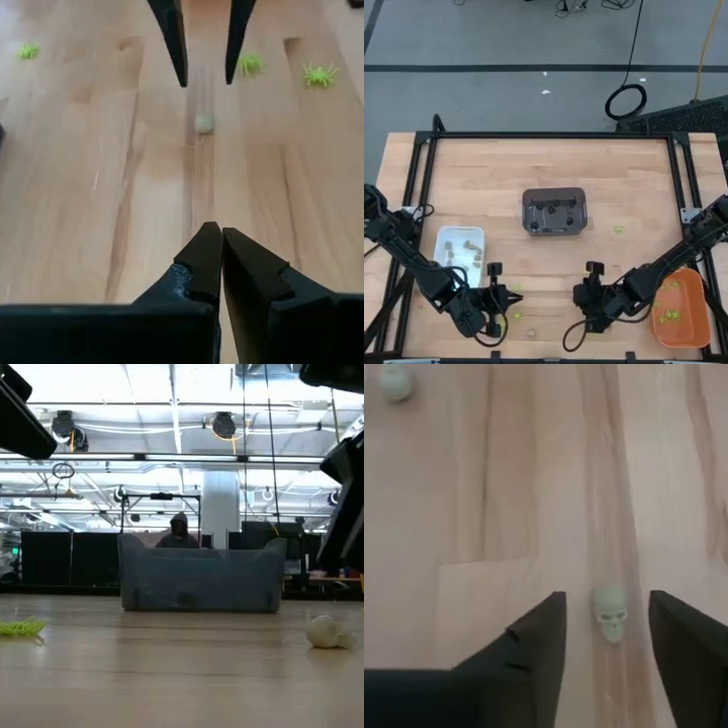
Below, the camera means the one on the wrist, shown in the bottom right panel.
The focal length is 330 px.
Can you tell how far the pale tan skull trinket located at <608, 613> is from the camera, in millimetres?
The depth is 150 millimetres.
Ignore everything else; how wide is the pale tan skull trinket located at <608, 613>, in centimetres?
The pale tan skull trinket located at <608, 613>: about 1.5 centimetres.
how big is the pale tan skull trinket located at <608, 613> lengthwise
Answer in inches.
Roughly 1.0 inches.
